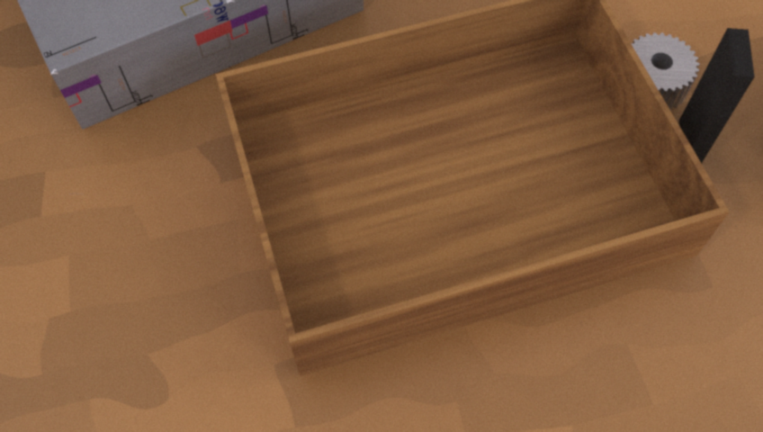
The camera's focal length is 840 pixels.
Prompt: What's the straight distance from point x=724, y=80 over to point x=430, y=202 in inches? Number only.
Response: 5

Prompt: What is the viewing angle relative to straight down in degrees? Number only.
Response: 28

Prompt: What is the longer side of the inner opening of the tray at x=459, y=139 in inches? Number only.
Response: 6

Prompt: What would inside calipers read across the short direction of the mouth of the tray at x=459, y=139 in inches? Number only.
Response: 4

